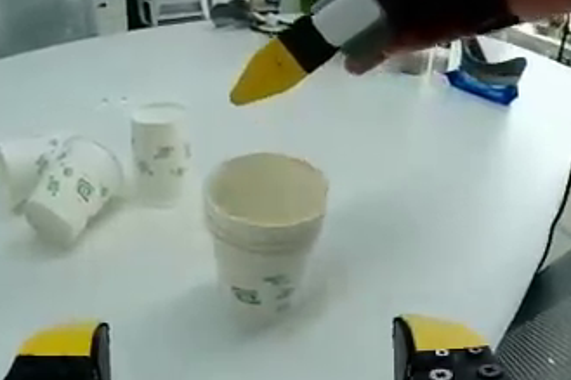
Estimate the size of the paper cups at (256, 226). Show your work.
Actual span ≈ 10.0 cm
Endpoints: (233, 297), (281, 154)
Span in the image = sqrt((281 - 233)^2 + (297 - 154)^2) = 151 px
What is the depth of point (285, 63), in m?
0.196
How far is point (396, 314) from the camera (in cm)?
24.5
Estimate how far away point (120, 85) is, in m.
0.652
